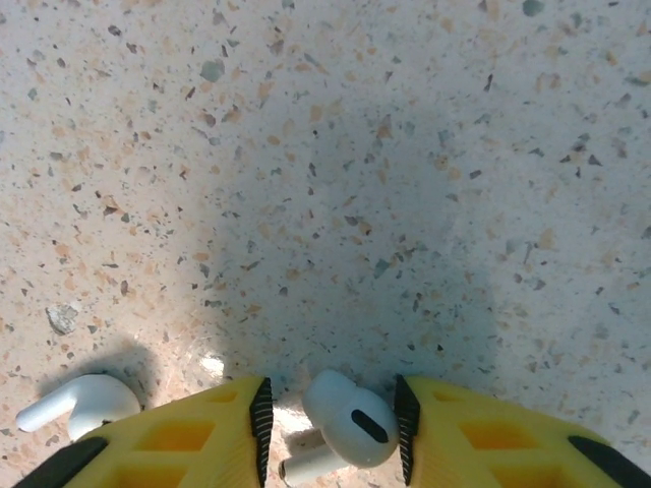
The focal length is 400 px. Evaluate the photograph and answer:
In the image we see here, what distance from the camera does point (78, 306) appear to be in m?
0.10

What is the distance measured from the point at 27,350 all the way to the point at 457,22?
127mm

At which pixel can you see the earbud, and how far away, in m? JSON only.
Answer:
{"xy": [351, 417], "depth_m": 0.084}

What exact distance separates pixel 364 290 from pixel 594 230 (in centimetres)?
4.9

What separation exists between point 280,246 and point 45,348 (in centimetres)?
6.9

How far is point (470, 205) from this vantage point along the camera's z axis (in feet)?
0.27

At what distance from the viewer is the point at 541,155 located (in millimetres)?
78

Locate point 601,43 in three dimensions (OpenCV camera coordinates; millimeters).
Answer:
(51, -38, 73)

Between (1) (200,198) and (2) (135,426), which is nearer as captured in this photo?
(2) (135,426)

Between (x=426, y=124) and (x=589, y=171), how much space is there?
0.109ft

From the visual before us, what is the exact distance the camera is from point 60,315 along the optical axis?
0.324 feet

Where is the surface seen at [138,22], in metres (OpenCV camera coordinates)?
(-0.039, -0.047, 0.082)

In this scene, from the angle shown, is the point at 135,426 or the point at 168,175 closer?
the point at 135,426

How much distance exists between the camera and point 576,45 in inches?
2.89

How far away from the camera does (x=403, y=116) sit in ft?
0.26

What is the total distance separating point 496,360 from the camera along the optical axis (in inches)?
3.48

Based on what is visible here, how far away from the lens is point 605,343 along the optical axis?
0.278ft
